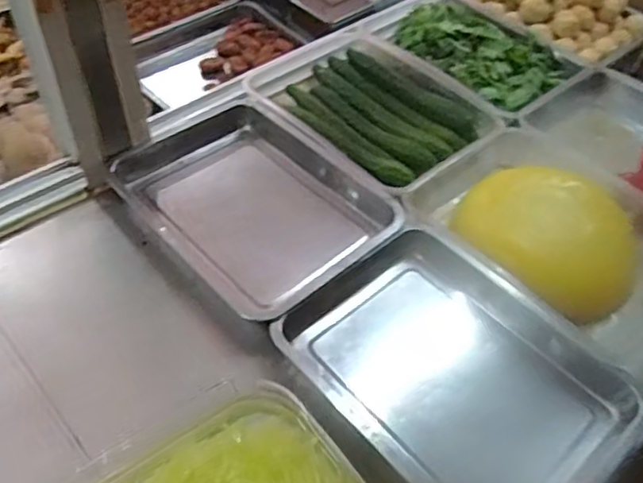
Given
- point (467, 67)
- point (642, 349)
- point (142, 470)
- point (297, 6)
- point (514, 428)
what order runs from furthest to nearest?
point (297, 6) → point (467, 67) → point (642, 349) → point (514, 428) → point (142, 470)

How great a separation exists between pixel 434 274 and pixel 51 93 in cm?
52.9

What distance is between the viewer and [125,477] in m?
0.512

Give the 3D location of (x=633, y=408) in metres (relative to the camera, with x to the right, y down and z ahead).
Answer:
(0.334, 0.179, 0.661)

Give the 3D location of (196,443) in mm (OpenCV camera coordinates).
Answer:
(-108, 174, 532)

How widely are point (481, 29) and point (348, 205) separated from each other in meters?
0.468

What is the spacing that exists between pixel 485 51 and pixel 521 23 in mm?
176

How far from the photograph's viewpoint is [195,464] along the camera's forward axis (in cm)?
51.8

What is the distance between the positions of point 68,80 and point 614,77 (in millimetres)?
894

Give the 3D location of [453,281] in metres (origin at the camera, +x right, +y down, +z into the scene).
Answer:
(0.167, 0.051, 0.779)

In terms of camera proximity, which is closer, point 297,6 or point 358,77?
point 358,77

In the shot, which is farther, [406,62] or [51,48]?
[406,62]

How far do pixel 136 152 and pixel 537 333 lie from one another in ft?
1.911

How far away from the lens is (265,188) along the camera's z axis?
900mm

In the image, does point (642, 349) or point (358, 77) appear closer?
point (642, 349)

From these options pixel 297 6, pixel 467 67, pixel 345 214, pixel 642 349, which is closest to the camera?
pixel 642 349

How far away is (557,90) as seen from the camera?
3.550 ft

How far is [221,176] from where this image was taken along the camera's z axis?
0.908 metres

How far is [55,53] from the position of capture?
0.711m

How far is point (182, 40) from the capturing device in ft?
4.060

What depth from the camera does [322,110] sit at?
0.958 m

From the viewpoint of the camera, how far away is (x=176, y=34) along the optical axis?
122.5 cm

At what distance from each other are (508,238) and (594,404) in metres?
0.233
